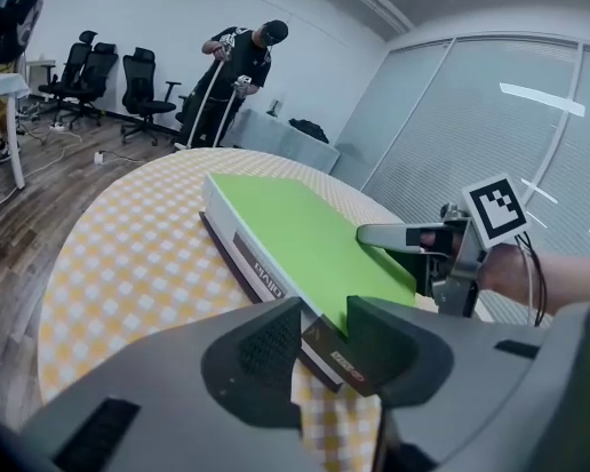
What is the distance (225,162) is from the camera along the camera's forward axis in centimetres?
34.4

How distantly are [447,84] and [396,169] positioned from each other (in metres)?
0.834

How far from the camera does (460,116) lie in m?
0.642

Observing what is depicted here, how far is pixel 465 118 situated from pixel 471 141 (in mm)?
191

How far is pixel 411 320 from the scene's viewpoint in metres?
0.060

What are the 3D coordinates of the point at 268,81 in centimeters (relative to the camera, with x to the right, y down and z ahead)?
(-40.9, -193.2, 170.2)

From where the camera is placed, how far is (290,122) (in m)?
2.019

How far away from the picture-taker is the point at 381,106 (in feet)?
4.491

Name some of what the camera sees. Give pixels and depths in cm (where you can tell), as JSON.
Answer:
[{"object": "person", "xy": [237, 72], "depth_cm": 97.0}, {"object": "green book", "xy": [294, 231]}, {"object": "darker book", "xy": [334, 357]}]

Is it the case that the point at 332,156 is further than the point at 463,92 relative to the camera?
Yes

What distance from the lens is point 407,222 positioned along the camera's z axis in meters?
0.985

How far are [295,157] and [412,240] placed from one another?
79.04 inches

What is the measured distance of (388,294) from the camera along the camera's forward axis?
0.130 metres

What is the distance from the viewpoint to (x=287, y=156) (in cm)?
191.1

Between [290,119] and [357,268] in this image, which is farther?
[290,119]

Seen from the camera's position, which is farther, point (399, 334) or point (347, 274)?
point (347, 274)

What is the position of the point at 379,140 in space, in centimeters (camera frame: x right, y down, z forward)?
(78.1, -90.5, 135.2)

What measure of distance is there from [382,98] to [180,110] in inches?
97.60
